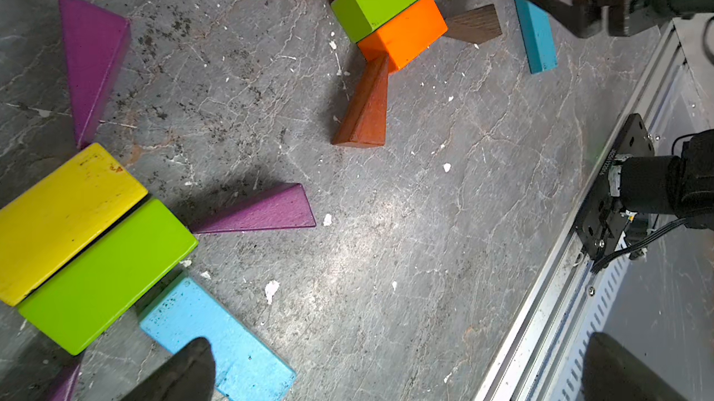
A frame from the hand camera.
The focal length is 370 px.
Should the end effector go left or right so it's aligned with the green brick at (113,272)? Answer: left
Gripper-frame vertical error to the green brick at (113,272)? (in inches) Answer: 1.1 down
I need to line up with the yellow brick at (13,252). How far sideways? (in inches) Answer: 5.9 to the left
